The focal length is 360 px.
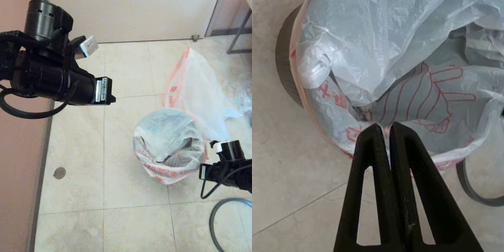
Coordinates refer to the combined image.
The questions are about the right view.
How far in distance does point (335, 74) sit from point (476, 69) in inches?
6.98

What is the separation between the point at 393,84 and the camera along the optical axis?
1.578 feet

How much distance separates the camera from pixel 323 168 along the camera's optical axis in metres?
0.65

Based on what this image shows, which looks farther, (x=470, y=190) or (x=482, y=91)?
(x=470, y=190)

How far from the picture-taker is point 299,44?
0.32m

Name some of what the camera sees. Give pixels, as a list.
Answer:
- small round black plastic bin (285, 66)

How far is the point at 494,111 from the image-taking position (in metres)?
0.42

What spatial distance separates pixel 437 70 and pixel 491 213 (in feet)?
1.71

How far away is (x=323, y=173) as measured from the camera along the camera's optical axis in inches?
25.52

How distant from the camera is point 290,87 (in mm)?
602

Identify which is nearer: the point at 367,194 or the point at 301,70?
the point at 301,70

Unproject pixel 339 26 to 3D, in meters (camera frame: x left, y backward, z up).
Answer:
(0.036, -0.336, 0.091)

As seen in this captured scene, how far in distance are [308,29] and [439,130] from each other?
0.625 feet

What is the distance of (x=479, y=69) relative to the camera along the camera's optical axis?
1.422 ft

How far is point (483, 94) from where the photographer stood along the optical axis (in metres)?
0.43

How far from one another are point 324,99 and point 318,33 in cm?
5.9

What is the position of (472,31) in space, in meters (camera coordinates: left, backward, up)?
(-0.109, -0.433, 0.108)

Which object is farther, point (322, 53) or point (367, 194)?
point (367, 194)
